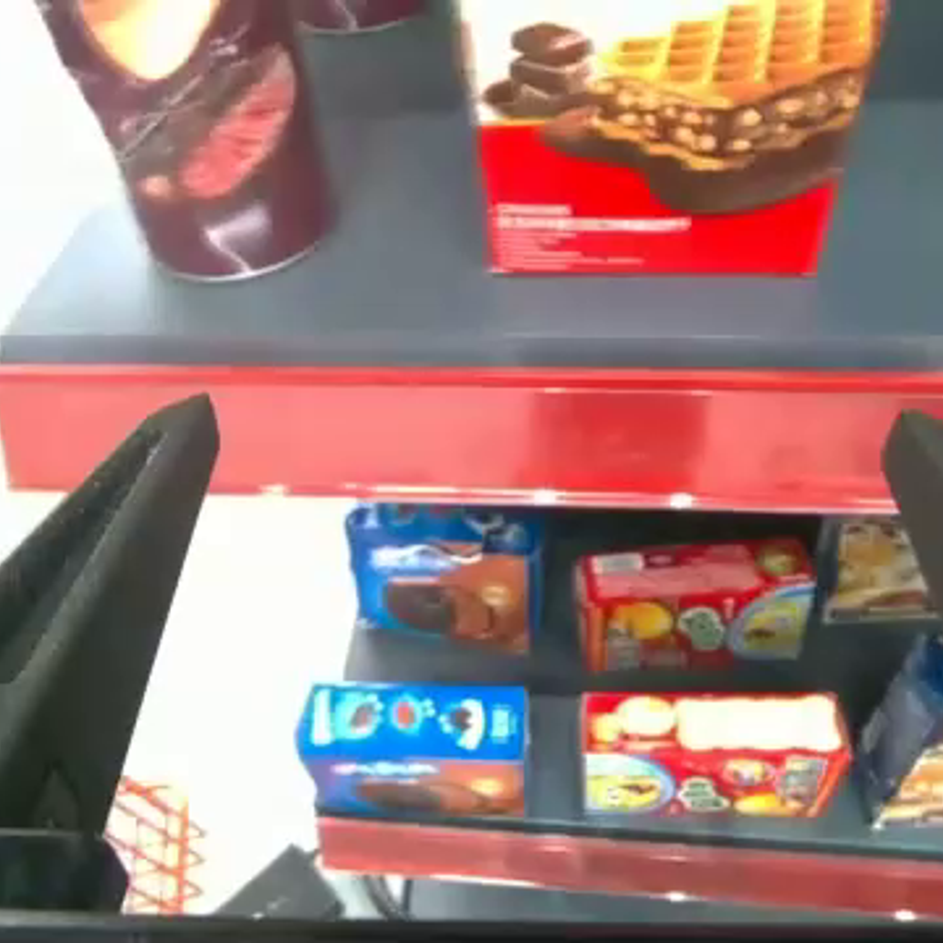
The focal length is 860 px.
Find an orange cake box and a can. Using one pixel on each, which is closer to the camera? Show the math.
Orange cake box: pixel (695, 755), depth ≈ 49.5 cm
Can: pixel (187, 69), depth ≈ 22.3 cm
Depths: 22.3 < 49.5
Answer: can
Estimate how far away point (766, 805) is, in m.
0.523
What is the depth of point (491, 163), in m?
0.234
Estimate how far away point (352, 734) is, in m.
0.506
